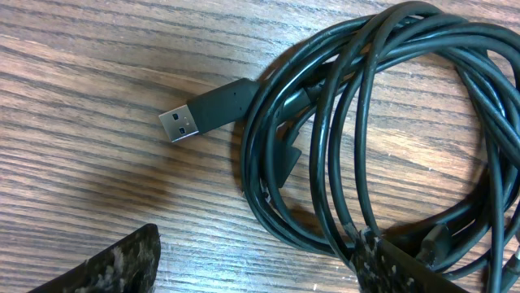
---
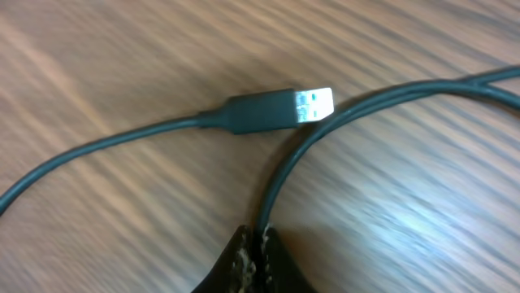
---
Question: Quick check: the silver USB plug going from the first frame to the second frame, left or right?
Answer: right

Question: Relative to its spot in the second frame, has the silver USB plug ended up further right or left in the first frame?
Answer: left

